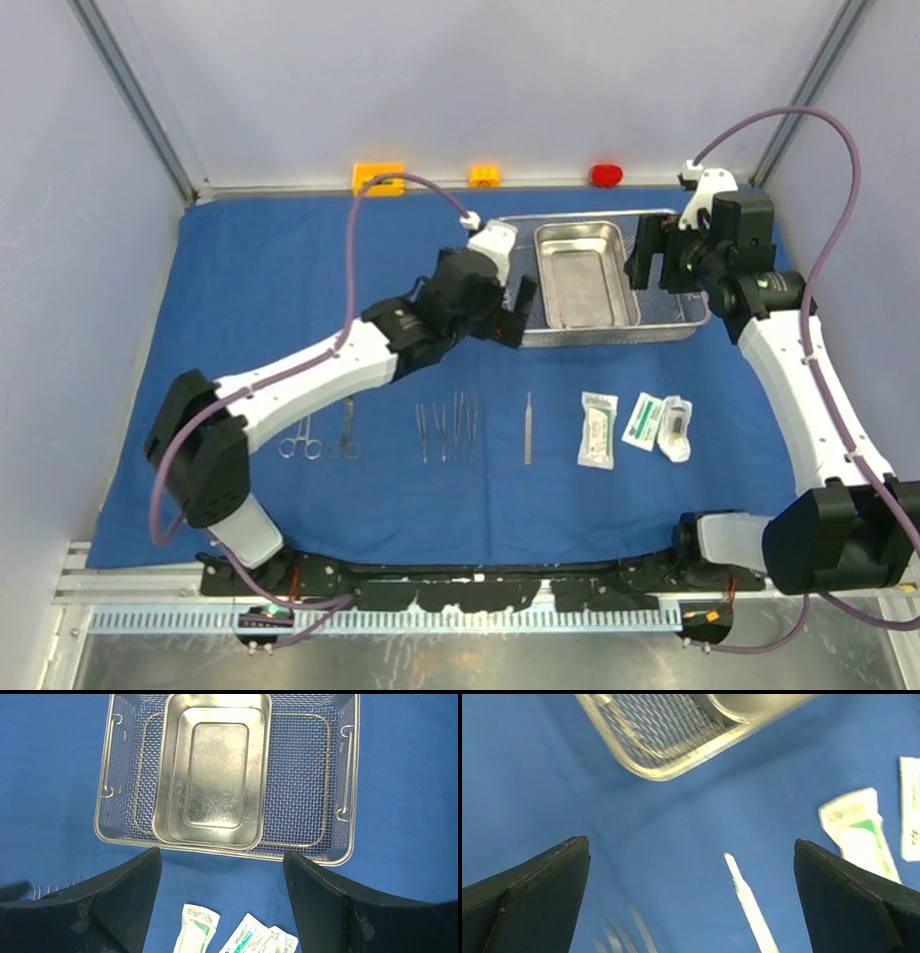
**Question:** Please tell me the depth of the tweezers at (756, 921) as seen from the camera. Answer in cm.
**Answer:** ~30.6 cm

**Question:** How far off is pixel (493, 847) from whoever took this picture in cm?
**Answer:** ~27.6 cm

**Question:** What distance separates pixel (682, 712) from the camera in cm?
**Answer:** ~29.7 cm

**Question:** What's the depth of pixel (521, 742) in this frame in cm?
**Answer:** ~27.9 cm

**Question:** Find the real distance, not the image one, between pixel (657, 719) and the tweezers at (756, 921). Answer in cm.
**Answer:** ~18.6 cm

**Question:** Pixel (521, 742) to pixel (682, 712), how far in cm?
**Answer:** ~12.9 cm

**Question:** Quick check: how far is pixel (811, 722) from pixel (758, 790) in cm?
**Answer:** ~7.9 cm

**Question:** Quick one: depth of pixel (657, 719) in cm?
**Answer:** ~29.4 cm

